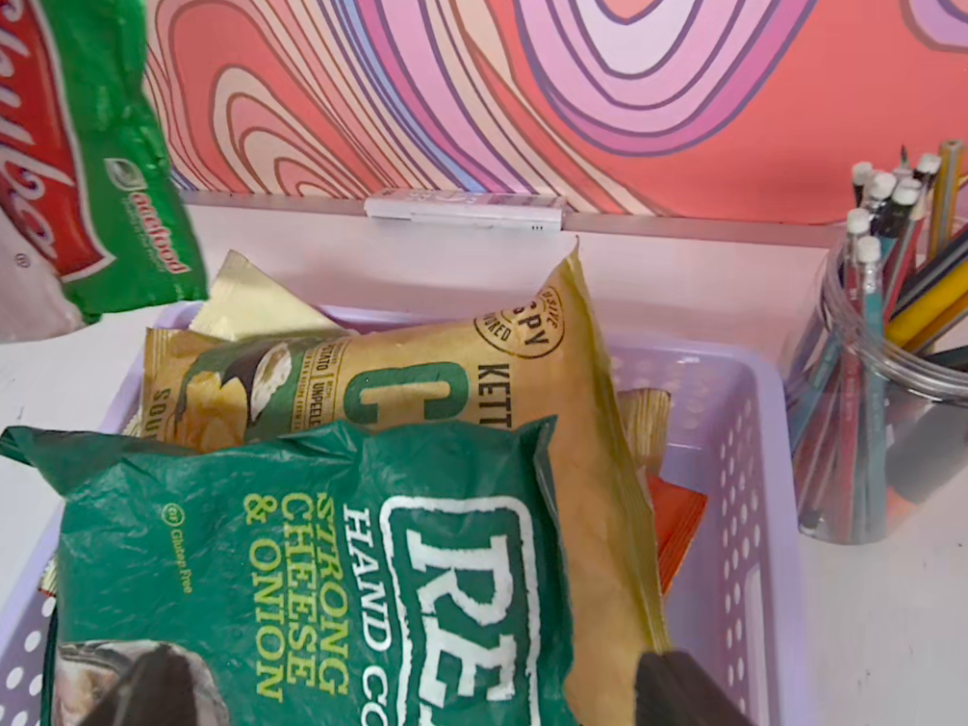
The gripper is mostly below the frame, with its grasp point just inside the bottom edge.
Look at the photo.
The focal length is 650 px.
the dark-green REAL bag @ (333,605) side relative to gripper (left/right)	left
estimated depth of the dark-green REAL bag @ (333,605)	224 mm
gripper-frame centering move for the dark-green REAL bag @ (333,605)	34 mm left, 94 mm down
